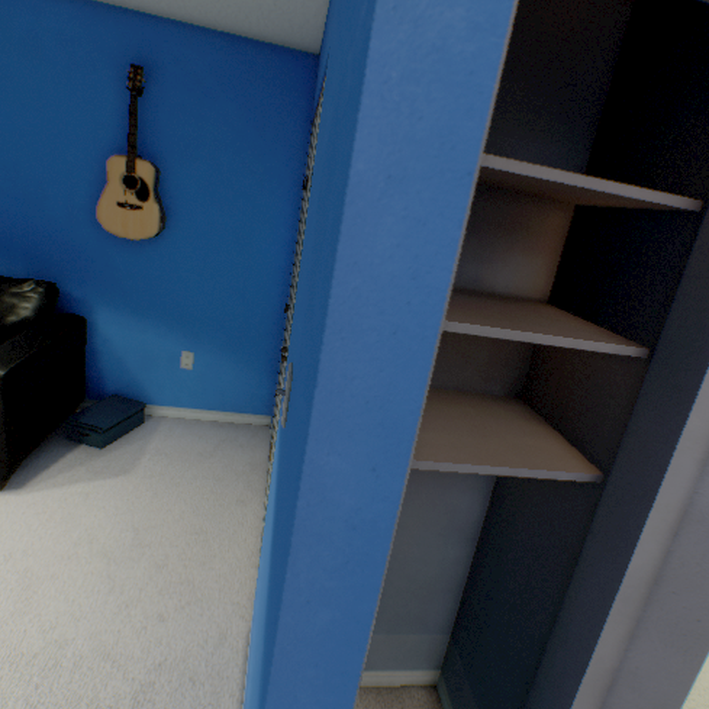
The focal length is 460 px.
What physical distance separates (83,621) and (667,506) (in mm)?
2036

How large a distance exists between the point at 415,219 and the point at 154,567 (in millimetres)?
2219

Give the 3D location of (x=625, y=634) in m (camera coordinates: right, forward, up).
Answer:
(0.57, 0.98, -0.58)

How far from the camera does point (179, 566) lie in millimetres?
2166

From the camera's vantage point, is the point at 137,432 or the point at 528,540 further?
the point at 137,432

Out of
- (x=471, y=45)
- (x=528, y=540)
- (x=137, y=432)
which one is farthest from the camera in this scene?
(x=137, y=432)

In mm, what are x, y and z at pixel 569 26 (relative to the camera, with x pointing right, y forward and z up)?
(536, 1113, 819)

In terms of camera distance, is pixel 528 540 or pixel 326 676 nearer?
pixel 326 676

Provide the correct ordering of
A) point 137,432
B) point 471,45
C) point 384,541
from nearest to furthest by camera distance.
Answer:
point 471,45 < point 384,541 < point 137,432

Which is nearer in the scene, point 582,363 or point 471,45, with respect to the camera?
point 471,45

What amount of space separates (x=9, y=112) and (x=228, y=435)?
91.8 inches

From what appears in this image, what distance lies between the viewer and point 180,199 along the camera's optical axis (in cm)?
293

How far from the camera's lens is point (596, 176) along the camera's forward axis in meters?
1.19

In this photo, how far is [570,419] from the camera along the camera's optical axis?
1191 mm

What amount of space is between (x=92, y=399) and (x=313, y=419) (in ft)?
10.9

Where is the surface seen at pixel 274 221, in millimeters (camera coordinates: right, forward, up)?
(-522, 3039, 884)

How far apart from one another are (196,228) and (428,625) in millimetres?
2559

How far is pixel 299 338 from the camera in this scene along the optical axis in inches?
37.5

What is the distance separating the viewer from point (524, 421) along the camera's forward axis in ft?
4.19

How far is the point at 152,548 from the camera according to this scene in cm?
224

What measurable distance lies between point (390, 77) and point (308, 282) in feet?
1.69

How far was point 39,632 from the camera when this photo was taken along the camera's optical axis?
1.78m

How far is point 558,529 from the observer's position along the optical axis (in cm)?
119
